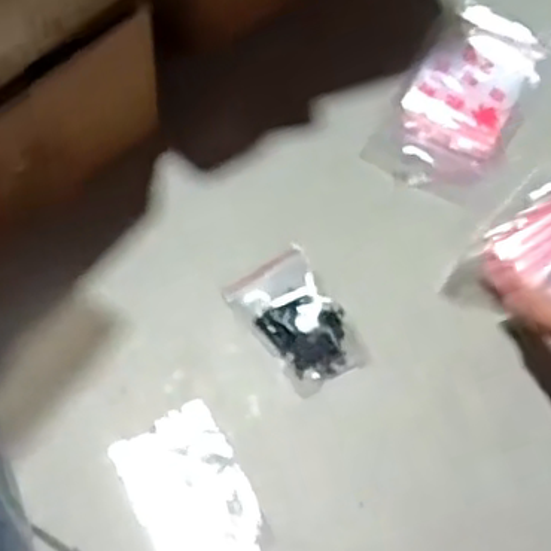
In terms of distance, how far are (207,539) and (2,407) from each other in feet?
0.456

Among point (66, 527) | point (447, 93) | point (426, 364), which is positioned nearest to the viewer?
point (66, 527)

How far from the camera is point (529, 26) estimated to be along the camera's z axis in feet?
2.212

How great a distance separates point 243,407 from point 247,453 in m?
0.027

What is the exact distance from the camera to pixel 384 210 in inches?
23.67

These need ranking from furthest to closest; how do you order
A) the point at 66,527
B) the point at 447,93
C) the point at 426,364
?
1. the point at 447,93
2. the point at 426,364
3. the point at 66,527

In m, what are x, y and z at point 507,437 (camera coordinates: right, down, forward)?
(0.132, 0.092, 0.535)

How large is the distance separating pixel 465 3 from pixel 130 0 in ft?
0.948

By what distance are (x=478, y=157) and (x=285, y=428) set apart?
22.6 centimetres

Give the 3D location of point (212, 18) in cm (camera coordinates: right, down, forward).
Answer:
(-4.2, -17.0, 59.5)

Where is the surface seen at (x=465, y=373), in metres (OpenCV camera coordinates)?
(0.113, 0.058, 0.552)

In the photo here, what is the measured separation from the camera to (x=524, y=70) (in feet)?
2.128

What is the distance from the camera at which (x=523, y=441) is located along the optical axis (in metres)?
0.535

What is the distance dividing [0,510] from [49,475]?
0.175 ft

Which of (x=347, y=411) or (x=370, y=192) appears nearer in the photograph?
(x=347, y=411)

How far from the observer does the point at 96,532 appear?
0.502m

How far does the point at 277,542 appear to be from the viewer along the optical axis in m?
0.507

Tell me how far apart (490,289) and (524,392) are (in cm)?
6.6

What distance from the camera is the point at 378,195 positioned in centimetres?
60.5

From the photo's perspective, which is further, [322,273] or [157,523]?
[322,273]

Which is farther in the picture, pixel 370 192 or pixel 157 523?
pixel 370 192

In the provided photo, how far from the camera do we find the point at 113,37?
1.699ft

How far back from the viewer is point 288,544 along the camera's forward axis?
1.666 feet
